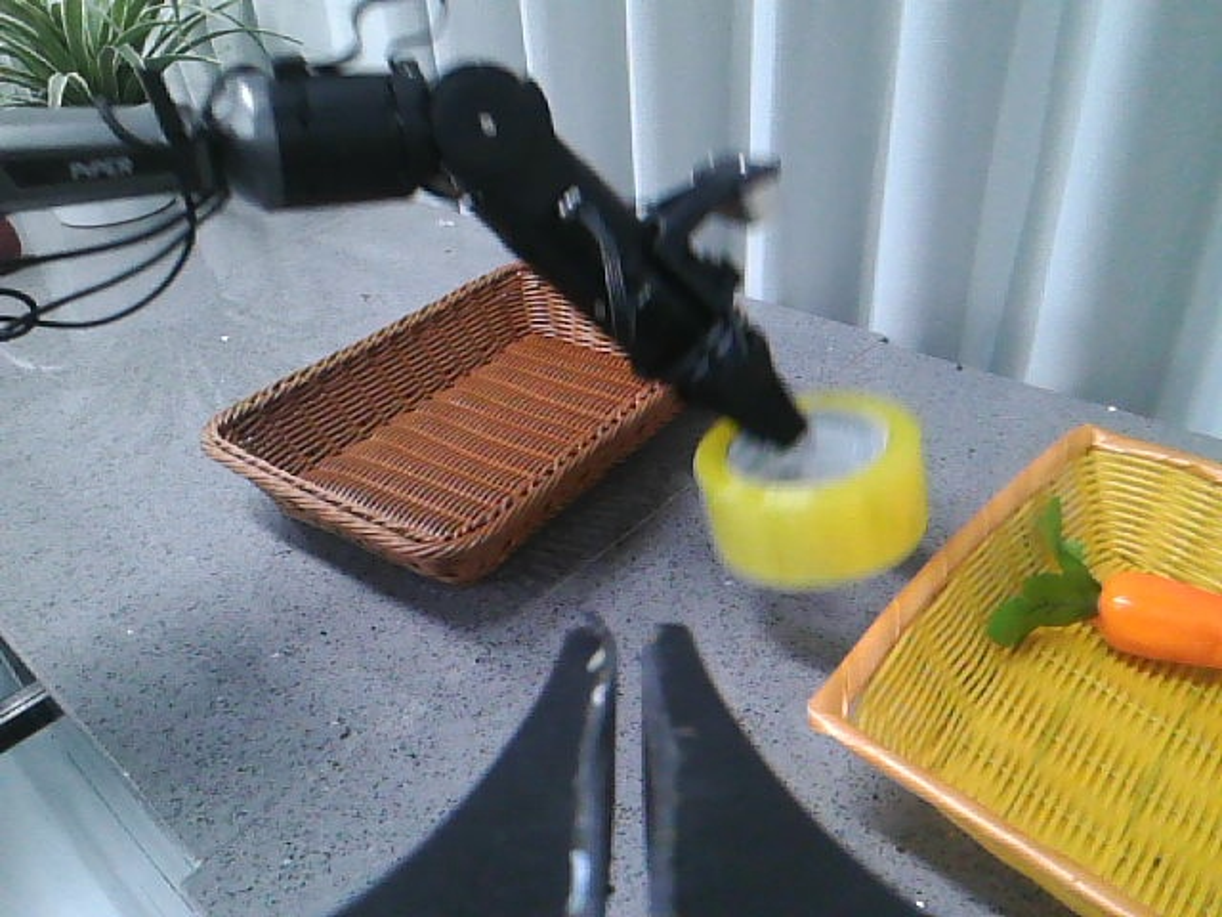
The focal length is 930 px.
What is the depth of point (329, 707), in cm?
49.4
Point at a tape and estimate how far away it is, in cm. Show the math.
Pixel: (837, 526)
Edges: (707, 520), (923, 463)
Size in the image = sqrt((923 - 707)**2 + (520 - 463)**2) = 223 px
Real size ~ 10.8 cm
Distance = focal length * real size / size in the image = 930 * 10.8 / 223 = 45.0 cm
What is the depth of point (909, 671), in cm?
42.4
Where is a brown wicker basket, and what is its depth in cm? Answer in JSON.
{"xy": [440, 438], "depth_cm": 68.1}
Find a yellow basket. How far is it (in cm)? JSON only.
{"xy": [1072, 753], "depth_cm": 42.6}
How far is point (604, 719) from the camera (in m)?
0.089
